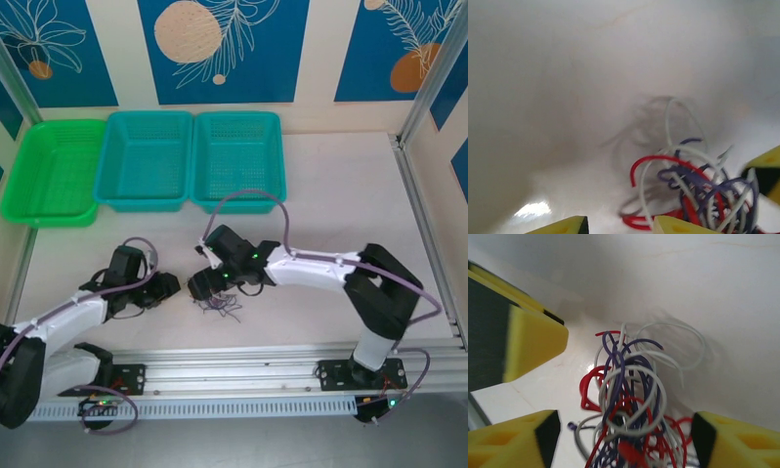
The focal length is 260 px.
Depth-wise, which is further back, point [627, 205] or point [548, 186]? point [627, 205]
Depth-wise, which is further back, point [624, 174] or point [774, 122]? point [774, 122]
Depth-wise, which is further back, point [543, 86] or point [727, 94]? point [727, 94]
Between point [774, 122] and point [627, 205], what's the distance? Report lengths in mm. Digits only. 216
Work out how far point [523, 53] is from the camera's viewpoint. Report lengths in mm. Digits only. 87
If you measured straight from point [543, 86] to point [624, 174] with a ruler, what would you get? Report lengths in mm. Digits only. 62
